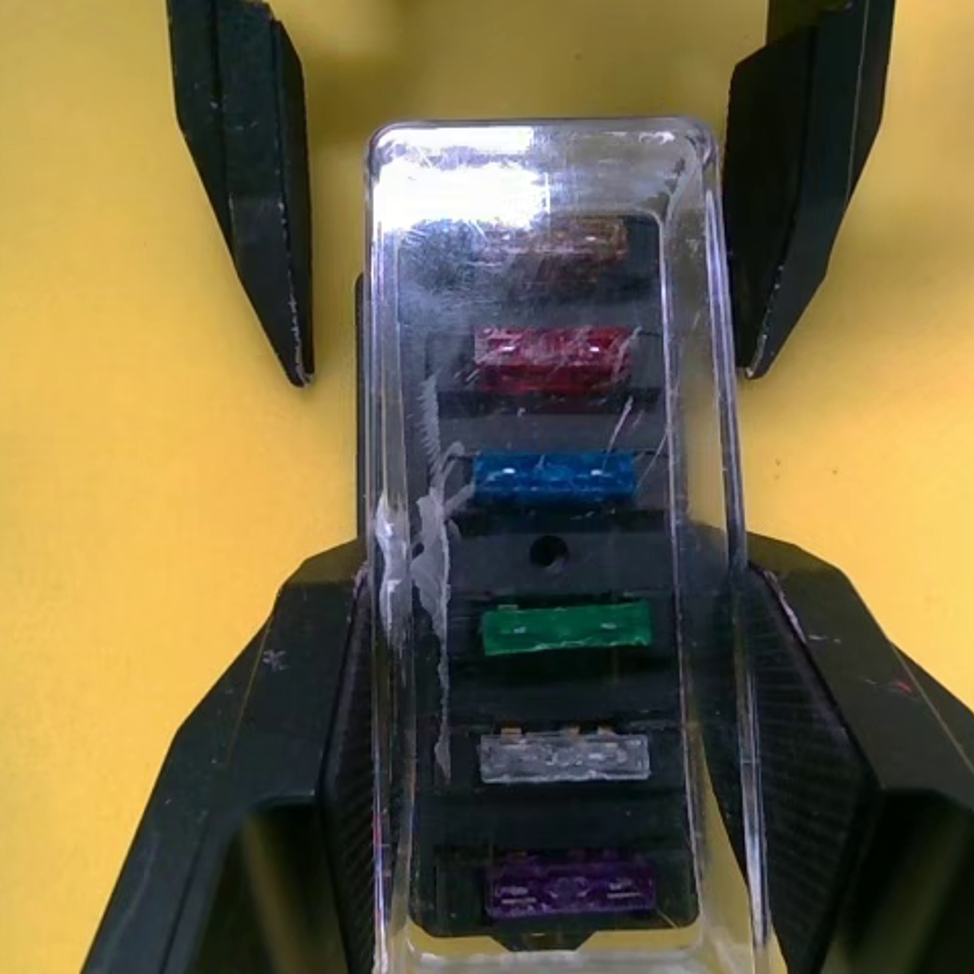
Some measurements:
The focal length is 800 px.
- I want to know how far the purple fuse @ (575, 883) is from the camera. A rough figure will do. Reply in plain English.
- Seen from the camera, the purple fuse @ (575, 883) lies at a depth of 9 centimeters.
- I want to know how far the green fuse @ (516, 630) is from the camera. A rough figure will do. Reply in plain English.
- Seen from the camera, the green fuse @ (516, 630) lies at a depth of 9 centimeters.
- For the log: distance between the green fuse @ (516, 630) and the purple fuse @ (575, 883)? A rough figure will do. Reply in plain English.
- Between the green fuse @ (516, 630) and the purple fuse @ (575, 883), the distance is 3 centimeters.
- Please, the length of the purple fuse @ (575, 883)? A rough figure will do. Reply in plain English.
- The physical length of the purple fuse @ (575, 883) comes to roughly 2 centimeters.
